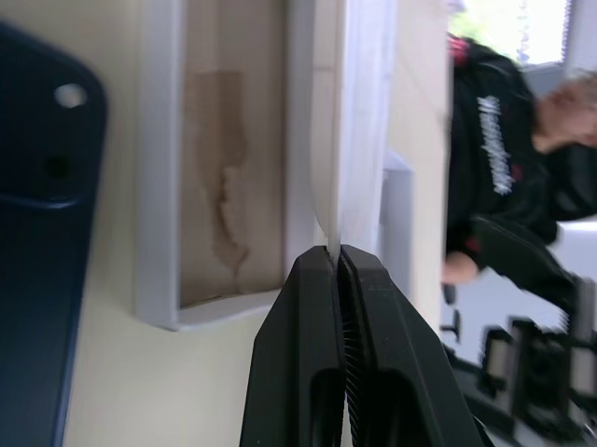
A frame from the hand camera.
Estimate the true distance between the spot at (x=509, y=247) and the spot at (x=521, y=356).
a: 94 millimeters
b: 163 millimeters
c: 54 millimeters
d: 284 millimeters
c: 54 millimeters

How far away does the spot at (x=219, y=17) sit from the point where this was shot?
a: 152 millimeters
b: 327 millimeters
a: 152 millimeters

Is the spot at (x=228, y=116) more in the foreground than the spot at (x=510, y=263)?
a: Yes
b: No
a: Yes

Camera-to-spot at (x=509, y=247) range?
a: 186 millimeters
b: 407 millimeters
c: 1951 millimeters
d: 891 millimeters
a: 186 millimeters

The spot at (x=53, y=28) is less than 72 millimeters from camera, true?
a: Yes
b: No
b: No

